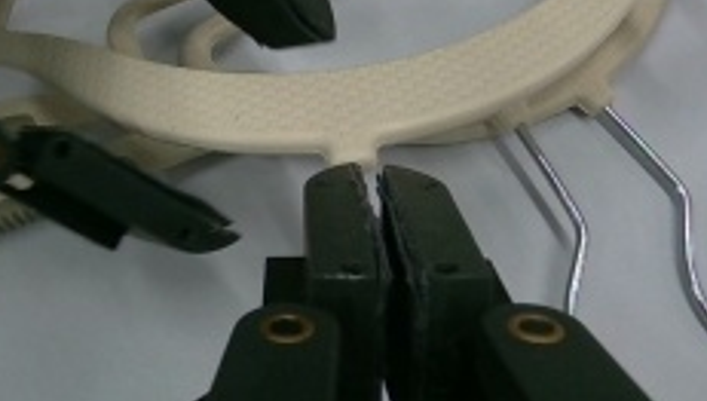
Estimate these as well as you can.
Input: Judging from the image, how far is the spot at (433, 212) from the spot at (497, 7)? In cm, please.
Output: 11.0
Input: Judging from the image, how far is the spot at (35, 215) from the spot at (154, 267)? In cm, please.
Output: 3.1
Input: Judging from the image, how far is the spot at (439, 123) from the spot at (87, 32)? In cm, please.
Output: 11.2
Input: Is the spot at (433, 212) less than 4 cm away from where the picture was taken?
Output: Nope
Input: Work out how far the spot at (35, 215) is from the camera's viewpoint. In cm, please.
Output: 14.9
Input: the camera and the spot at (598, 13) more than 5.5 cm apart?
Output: Yep
